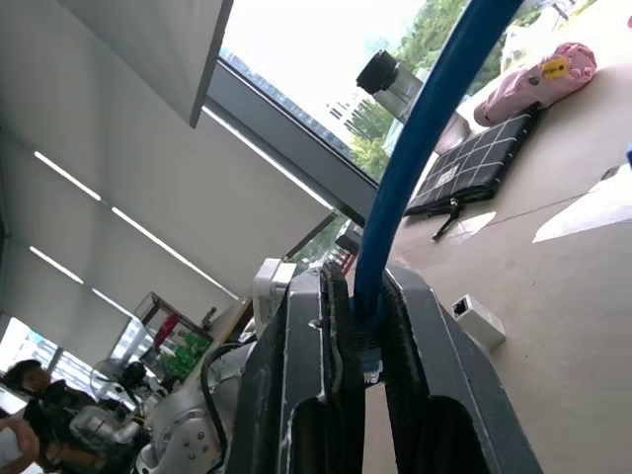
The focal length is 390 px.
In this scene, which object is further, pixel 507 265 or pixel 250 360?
pixel 507 265

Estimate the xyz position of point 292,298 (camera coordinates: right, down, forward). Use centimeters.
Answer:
(-0.4, 1.2, 7.6)

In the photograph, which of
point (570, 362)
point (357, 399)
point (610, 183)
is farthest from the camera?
point (610, 183)

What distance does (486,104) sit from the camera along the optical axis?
1.716ft

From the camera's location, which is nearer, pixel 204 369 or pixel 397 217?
pixel 397 217

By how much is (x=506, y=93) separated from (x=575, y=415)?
0.391 metres

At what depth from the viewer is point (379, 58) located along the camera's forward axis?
1.990 ft

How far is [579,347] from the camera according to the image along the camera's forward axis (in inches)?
8.65

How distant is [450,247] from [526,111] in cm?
18.1

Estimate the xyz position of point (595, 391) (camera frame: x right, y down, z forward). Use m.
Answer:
(0.143, 0.078, 0.195)

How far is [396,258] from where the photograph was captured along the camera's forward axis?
1.904ft

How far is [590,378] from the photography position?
0.664ft

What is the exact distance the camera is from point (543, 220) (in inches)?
12.77

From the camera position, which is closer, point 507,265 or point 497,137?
point 507,265

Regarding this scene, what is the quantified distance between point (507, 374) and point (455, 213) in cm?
25.9

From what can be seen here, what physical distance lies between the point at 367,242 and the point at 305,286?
1.6 centimetres

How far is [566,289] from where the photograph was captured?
255 millimetres

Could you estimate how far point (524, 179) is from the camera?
402 mm

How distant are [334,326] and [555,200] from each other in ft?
1.077

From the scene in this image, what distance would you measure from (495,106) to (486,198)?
5.42 inches

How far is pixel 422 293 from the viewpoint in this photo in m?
0.077

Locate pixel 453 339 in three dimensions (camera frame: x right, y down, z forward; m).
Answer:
(0.025, 0.018, 0.068)

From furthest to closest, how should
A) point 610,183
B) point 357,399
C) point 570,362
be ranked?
point 610,183, point 570,362, point 357,399
